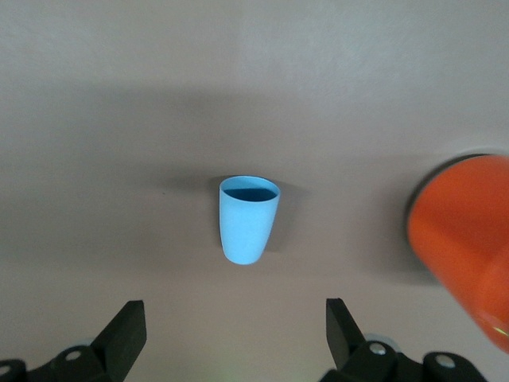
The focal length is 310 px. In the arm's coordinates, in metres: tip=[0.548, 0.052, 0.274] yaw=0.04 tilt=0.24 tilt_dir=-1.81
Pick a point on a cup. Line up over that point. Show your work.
Cup: at (248, 219)
Going straight down, the gripper lands at: (260, 166)
Error right in the image ≈ -0.012 m
Error up in the image ≈ -0.051 m
Image right, in the arm's axes = (cos(yaw), sin(yaw)) = (cos(0.04), sin(0.04)) = (0.999, 0.040)
Image up, in the arm's axes = (-sin(yaw), cos(yaw)) = (-0.040, 0.999)
Move = error right * image right + error up * image up = -0.012 * (0.999, 0.040) + (-0.051) * (-0.040, 0.999) = (-0.010, -0.051) m
Goal = tip + move = (0.548, 0.052) + (-0.010, -0.051) = (0.538, 0.001) m
Length of the move = sqrt((-0.010)^2 + (-0.051)^2) = 0.052 m
Already lined up (within 0.02 m)? 0.052 >= 0.02, so no
